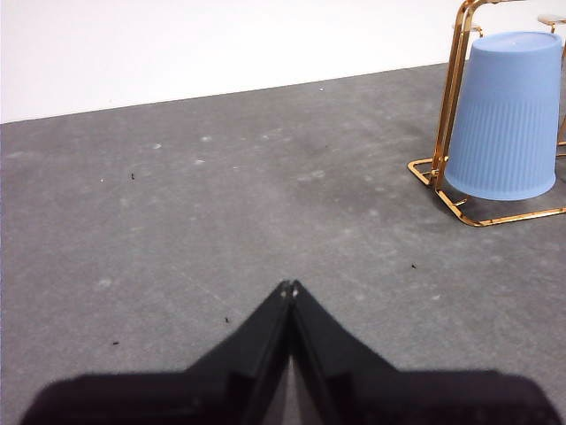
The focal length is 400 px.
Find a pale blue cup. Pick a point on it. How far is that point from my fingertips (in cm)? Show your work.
Where the fingertips would meet: at (289, 294), depth ≈ 13.3 cm
Pale blue cup: at (501, 155), depth ≈ 29.9 cm
Forward = object depth − fingertip depth = 29.9 − 13.3 = 16.6 cm
Right of the fingertips ≈ 15.7 cm
Down from the fingertips ≈ -7.0 cm
Distance = √(forward² + right² + down²) = √(16.6² + 15.7² + (-7.0)²) = 23.9 cm
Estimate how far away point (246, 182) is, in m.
0.45
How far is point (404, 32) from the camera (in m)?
0.74
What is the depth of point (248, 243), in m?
0.35
